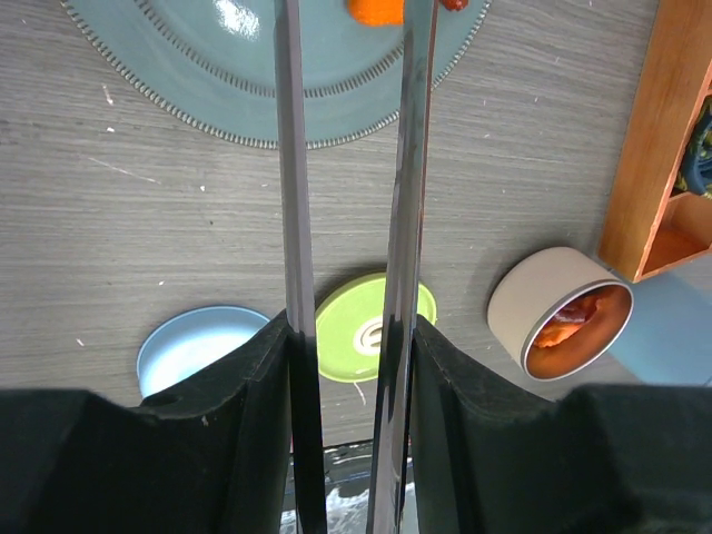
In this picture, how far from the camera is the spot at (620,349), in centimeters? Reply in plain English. Relative to the camera, the spot at (620,349) sits at a depth of 44.0 cm.
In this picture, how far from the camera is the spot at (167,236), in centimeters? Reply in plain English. Relative to the camera, the spot at (167,236) sits at a depth of 26.9 cm.
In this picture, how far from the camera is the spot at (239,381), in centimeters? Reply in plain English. Relative to the camera, the spot at (239,381) sits at a depth of 8.5 cm.
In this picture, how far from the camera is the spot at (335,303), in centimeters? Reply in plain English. Relative to the camera, the spot at (335,303) sits at a depth of 32.8 cm.
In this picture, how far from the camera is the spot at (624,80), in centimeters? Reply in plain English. Relative to the camera, the spot at (624,80) sits at a depth of 32.3 cm.
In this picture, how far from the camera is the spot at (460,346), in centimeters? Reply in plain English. Relative to the camera, the spot at (460,346) sits at a depth of 44.5 cm.
